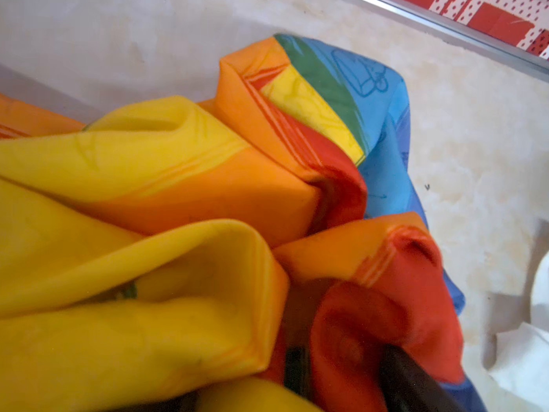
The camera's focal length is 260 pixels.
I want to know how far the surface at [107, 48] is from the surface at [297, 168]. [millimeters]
145

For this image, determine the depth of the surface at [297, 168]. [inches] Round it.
4

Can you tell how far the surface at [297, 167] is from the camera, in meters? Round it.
0.09

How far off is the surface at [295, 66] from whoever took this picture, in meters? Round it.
0.12

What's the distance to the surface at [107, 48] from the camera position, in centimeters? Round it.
16

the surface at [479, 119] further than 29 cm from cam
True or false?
false

